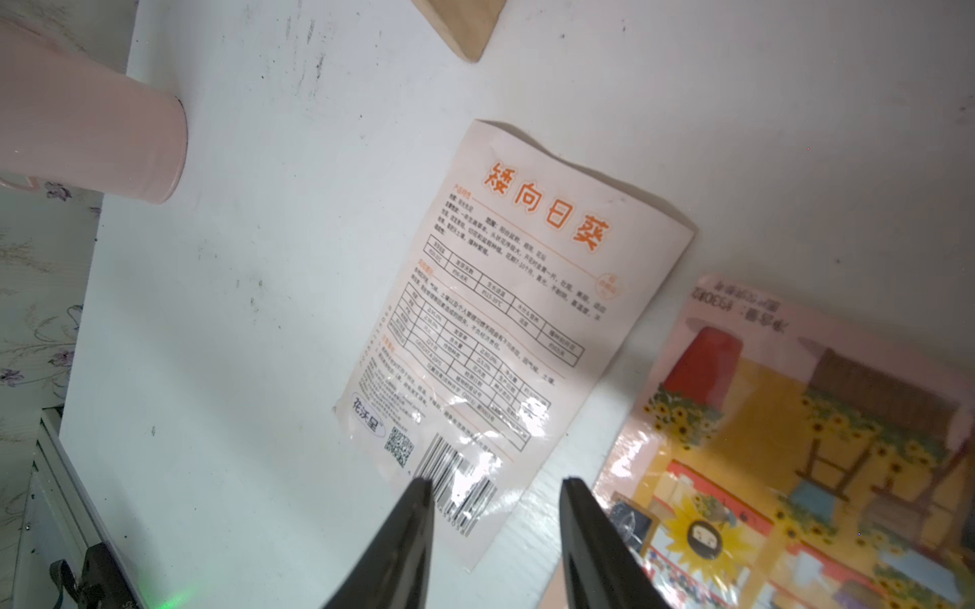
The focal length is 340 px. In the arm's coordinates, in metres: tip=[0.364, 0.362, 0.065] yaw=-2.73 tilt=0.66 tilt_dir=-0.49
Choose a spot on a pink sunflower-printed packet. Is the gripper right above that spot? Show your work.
Pink sunflower-printed packet: at (790, 449)
Where the gripper would land: (549, 436)
Error right in the image ~ 0.080 m
Error up in the image ~ 0.008 m (as if seen from straight overhead; perspective puts the point's pixel below the landing spot)
Image right, in the arm's axes = (cos(yaw), sin(yaw)) = (cos(-2.73), sin(-2.73)) = (-0.916, -0.400)
Image up, in the arm's axes = (-sin(yaw), cos(yaw)) = (0.400, -0.916)
Move = error right * image right + error up * image up = 0.080 * (-0.916, -0.400) + 0.008 * (0.400, -0.916) = (-0.070, -0.039) m
Goal = tip + move = (0.364, 0.362) + (-0.070, -0.039) = (0.294, 0.323) m
Length of the move = sqrt((-0.070)**2 + (-0.039)**2) = 0.080 m
Lined up (within 0.02 m)? 0.080 >= 0.02, so no
